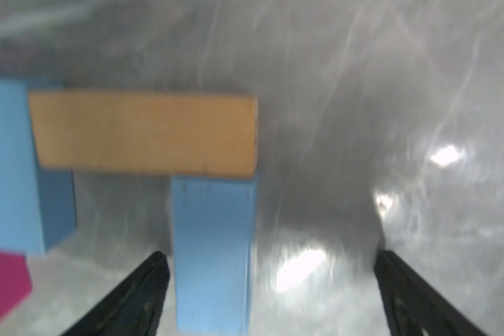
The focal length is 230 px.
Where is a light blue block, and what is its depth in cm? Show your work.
Location: (18, 198)
Edges: (2, 78), (21, 253)
Apparent span = √((21 − 2)² + (253 − 78)²) = 176 px
Physical span ≈ 6.2 cm
Depth = focal length × physical span ÷ apparent span = 230 × 6.2 ÷ 176 = 8.1 cm
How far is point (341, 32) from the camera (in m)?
0.081
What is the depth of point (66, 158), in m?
0.081
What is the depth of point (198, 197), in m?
0.080
